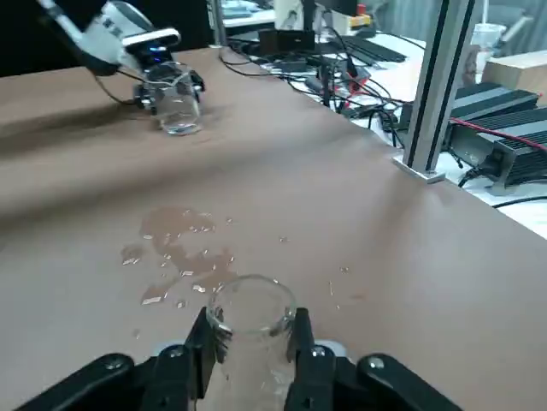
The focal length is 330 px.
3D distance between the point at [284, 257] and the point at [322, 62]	856 mm
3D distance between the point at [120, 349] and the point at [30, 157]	535 mm
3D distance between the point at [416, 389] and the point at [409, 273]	307 mm
